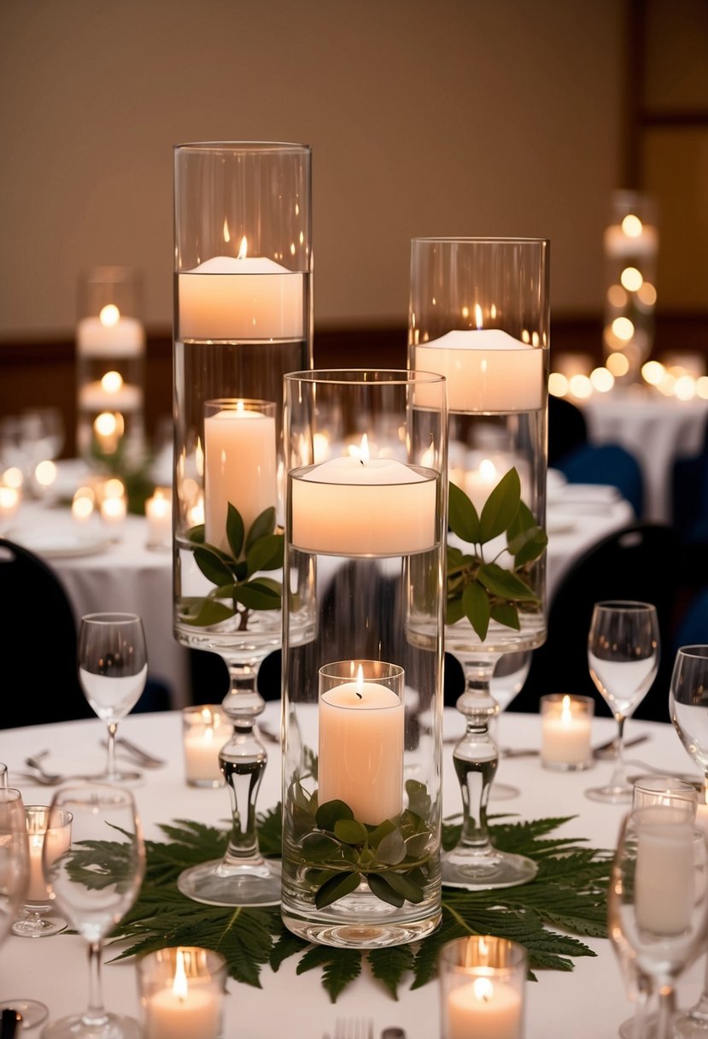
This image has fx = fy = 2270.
What's the actual width across the short glass cylinder vase at (364, 657) in meters? Round it.
Answer:
Around 0.1m
What depth would a depth sensor at the camera report for the white pillar candle at (237, 469) in meters? Round it.
Answer:
Around 1.7m
Please estimate the real-world length of the wine glass at (621, 674), taking its longest visible dimension. Measure in meters. Round it.
Answer:
Around 0.2m
With the gripper opened to 0.03m, will the white pillar candle at (237, 469) fit between the fingers? Yes or no?
Answer:
No
Counting whichever dimension is longest, which is bigger, the tall cylinder vase with candle at (235, 443) or the short glass cylinder vase at (364, 657)?
Answer:
The tall cylinder vase with candle
Along its longest axis, how long is the clear glass vase at (486, 492) in meters? Round it.
Answer:
Around 0.5m
